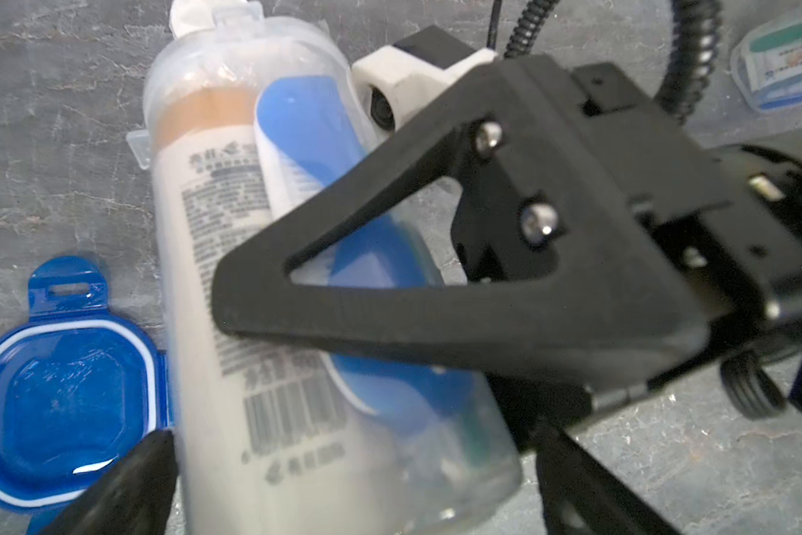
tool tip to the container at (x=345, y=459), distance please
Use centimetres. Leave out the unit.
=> 2.2
